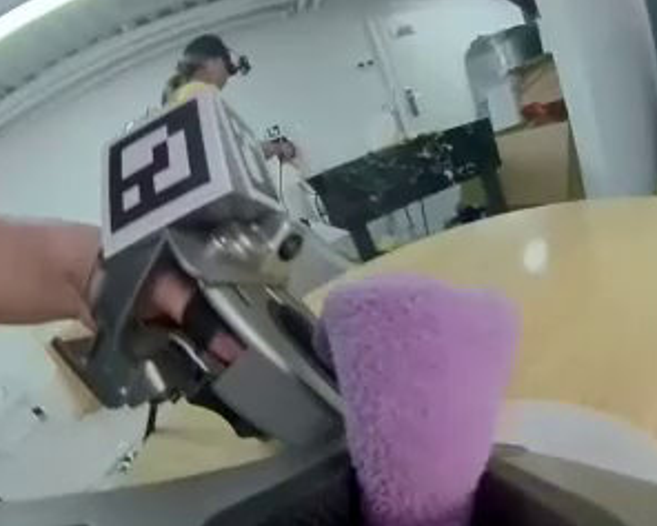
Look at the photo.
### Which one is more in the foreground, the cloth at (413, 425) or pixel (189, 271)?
The cloth at (413, 425)

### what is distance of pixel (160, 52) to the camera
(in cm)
About 290.3cm

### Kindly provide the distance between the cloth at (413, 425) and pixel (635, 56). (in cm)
About 129.7cm

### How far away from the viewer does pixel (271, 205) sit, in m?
About 0.187m

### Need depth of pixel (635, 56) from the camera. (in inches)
About 26.6in

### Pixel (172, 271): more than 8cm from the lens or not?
Yes

